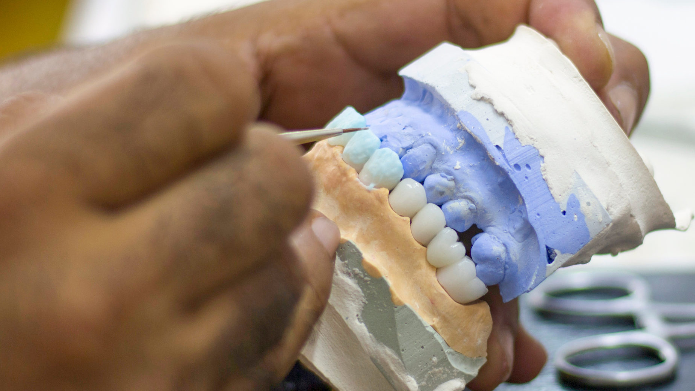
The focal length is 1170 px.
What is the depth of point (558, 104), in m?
0.222
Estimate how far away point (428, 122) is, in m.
0.230
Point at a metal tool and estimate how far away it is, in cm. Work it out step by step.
Location: (317, 134)
Edges: (281, 136), (367, 128)
Size in the image = sqrt((367 - 281)^2 + (136 - 128)^2) = 86 px
True size ≈ 1.6 cm
Distance = focal length * true size / size in the image = 1170 * 1.6 / 86 = 21.8 cm
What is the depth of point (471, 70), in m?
0.225
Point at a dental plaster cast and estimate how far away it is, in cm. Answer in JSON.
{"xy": [452, 186], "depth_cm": 22.4}
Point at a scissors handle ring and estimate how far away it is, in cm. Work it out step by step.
Location: (619, 375)
Edges: (555, 363), (678, 358)
Size in the image = sqrt((678 - 555)^2 + (363 - 358)^2) = 123 px
True size ≈ 2.8 cm
Distance = focal length * true size / size in the image = 1170 * 2.8 / 123 = 26.6 cm
